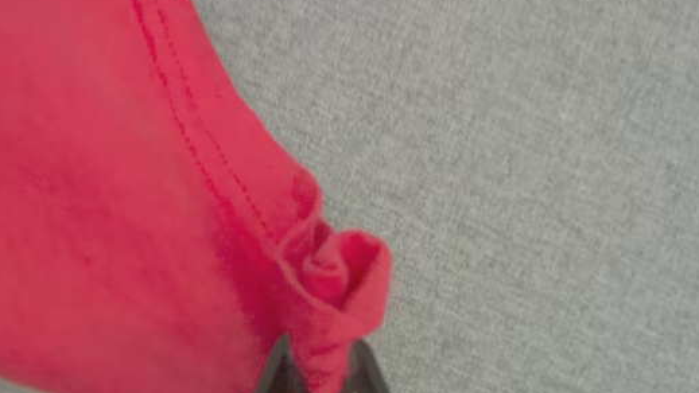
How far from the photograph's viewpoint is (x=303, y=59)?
180mm

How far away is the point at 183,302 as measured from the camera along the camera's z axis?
154 mm

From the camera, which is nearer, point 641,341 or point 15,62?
point 15,62

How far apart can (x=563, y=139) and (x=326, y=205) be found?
0.227 ft

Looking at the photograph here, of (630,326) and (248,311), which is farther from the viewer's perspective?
(630,326)

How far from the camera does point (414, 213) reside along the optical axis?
6.98 inches

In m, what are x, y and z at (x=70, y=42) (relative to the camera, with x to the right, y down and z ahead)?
(-0.067, -0.037, 0.160)

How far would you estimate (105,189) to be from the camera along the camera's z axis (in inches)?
6.07

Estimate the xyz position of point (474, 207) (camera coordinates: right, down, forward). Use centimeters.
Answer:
(3.3, 0.4, 18.1)

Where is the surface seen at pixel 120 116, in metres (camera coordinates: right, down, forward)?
(-0.055, -0.019, 0.158)

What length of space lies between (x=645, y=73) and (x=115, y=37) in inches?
5.75

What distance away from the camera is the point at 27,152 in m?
0.153

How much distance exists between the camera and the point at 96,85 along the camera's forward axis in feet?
0.520

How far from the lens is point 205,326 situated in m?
0.154

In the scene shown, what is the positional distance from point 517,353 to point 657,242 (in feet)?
0.170

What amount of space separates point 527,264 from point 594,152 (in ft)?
0.123

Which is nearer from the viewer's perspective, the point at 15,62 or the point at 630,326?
the point at 15,62

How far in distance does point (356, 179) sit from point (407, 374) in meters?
0.053

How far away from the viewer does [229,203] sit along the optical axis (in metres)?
0.157

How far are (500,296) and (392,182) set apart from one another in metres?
0.042

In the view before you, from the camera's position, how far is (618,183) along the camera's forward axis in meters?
0.191
